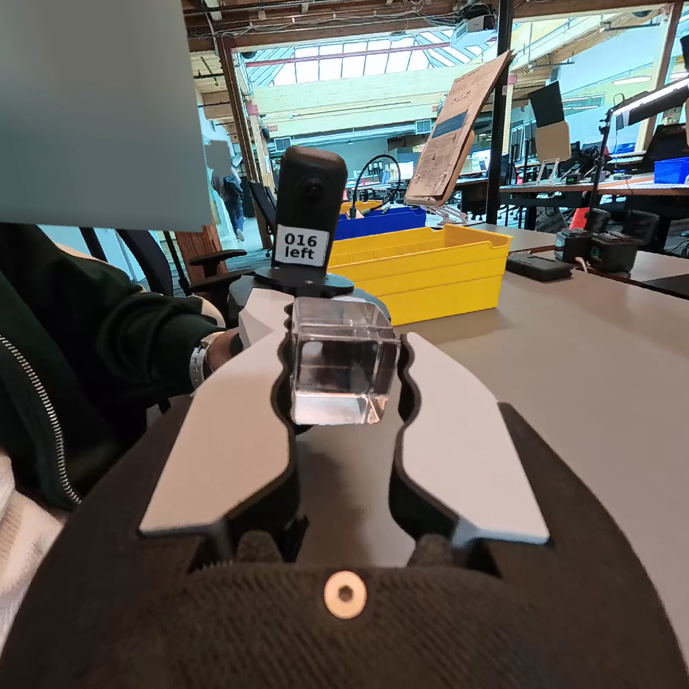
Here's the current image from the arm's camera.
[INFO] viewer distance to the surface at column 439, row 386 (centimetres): 10
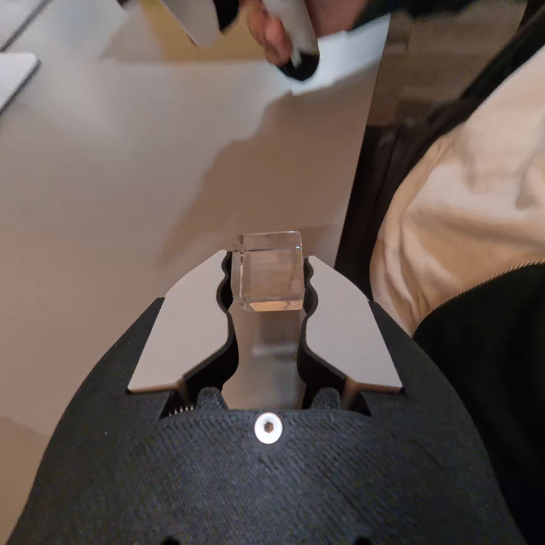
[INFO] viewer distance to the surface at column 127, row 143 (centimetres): 26
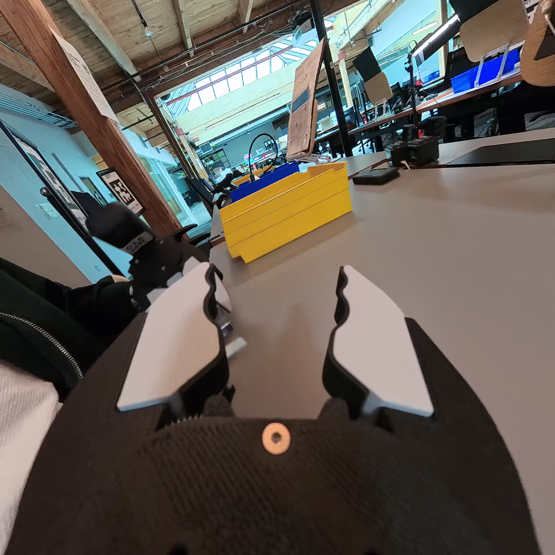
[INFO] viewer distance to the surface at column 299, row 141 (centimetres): 121
